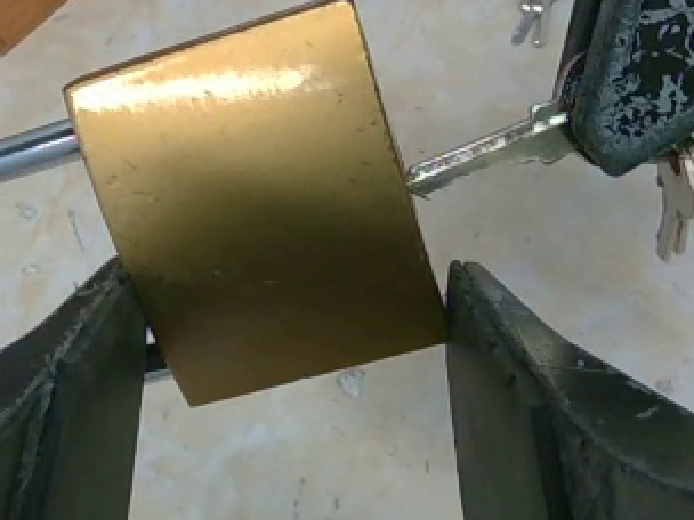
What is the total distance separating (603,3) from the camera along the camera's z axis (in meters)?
0.132

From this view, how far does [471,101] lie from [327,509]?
0.462ft

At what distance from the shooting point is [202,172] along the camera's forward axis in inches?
5.08

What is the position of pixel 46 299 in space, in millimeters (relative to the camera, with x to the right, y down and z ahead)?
(-108, 14, 316)

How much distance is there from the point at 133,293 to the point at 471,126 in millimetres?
191

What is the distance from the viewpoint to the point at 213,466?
0.918 feet

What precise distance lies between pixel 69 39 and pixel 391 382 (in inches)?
7.89

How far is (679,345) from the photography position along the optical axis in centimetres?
26.1

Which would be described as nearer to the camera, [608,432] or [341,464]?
[608,432]

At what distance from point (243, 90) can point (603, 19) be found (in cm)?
5.4

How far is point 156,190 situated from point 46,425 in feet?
0.160

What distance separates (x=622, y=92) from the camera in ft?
0.443

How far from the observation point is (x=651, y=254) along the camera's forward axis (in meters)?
0.272

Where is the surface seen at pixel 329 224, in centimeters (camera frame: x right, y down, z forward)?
(-0.3, -0.5, 13.2)

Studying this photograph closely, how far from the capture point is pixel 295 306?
13.7 centimetres

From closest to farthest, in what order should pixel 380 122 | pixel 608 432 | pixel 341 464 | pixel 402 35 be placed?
pixel 608 432 < pixel 380 122 < pixel 341 464 < pixel 402 35

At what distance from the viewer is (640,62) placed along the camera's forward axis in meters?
0.133

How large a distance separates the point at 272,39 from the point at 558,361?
0.192 feet

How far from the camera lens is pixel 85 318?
11.5 centimetres

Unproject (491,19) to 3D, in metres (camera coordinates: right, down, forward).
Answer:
(0.052, -0.086, 0.316)

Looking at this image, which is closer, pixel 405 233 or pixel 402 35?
pixel 405 233

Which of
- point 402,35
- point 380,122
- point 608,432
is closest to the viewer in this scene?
point 608,432

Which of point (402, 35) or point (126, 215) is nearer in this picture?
point (126, 215)
